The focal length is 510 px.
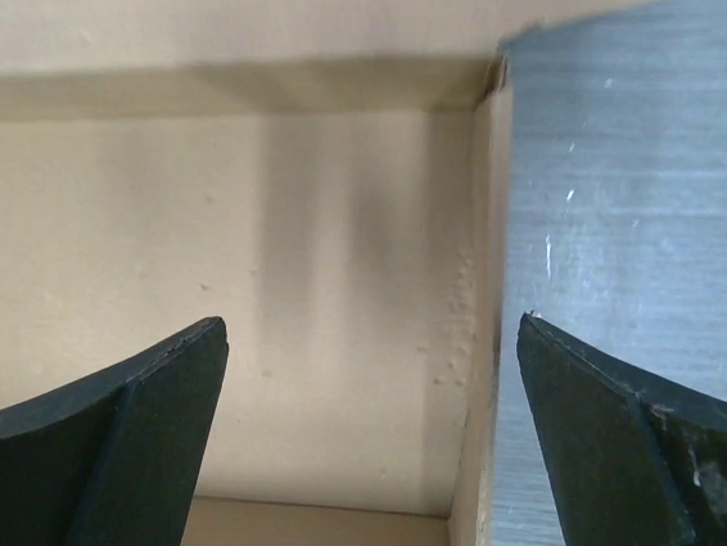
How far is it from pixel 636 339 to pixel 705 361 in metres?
0.03

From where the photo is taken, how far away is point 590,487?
0.325 feet

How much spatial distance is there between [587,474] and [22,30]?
0.25 meters

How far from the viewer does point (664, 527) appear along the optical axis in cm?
7.4

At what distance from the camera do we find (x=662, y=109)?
17.6cm

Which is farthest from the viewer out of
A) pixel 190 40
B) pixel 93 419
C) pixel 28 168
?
pixel 28 168

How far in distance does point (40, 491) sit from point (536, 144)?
0.580ft

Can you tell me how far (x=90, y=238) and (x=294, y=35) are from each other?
0.12 m

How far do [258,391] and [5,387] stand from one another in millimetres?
129

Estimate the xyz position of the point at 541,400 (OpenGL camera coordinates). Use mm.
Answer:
(45, -32, -127)

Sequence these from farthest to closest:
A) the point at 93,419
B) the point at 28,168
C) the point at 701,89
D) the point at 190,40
the point at 28,168, the point at 190,40, the point at 701,89, the point at 93,419

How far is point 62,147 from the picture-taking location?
21.4cm

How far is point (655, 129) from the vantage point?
0.18m

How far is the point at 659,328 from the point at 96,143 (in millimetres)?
240

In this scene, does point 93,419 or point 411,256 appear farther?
point 411,256

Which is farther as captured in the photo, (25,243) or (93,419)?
(25,243)

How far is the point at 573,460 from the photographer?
10.8cm

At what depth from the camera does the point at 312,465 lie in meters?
0.23

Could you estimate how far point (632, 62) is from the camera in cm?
17.4

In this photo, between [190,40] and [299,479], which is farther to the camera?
[299,479]

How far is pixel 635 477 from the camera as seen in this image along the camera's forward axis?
8.2cm

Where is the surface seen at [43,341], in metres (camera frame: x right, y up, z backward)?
(-0.150, -0.032, -0.238)

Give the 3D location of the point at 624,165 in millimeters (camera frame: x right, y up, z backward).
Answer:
(97, 40, -182)
